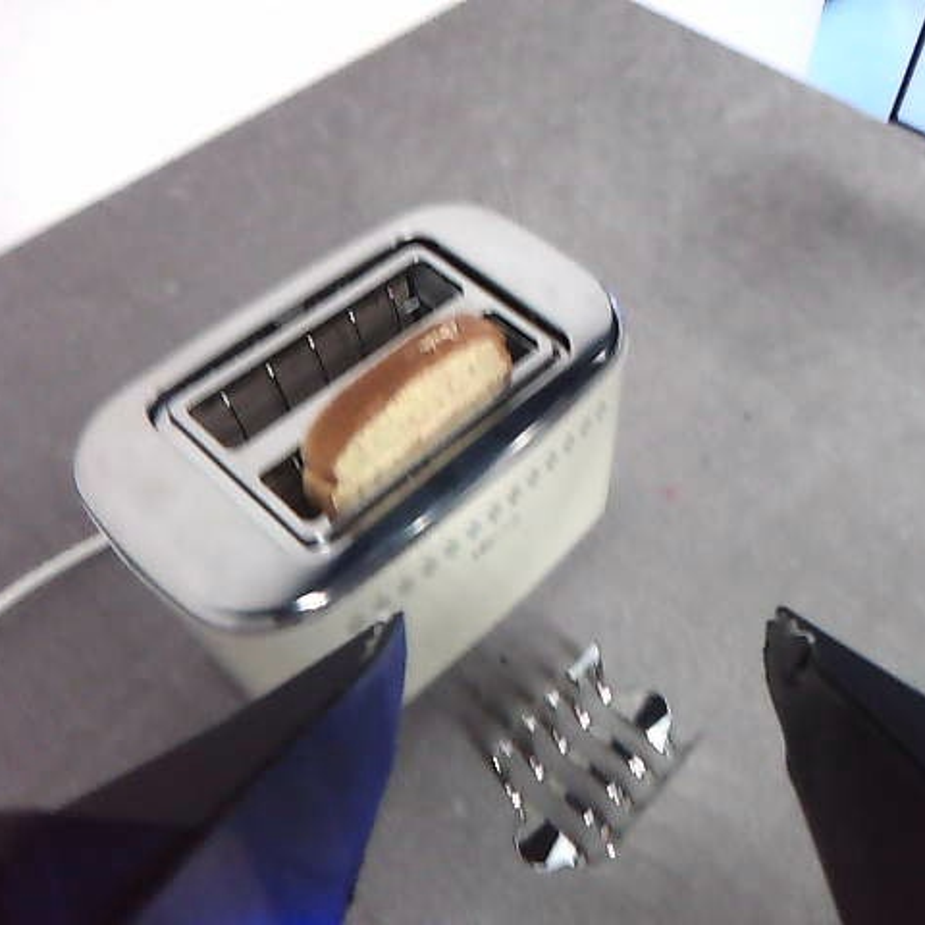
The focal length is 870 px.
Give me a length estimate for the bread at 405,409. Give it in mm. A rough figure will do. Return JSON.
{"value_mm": 105}
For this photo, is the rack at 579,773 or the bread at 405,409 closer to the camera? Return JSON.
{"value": "bread"}
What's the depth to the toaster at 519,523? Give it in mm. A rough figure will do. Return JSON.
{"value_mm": 446}
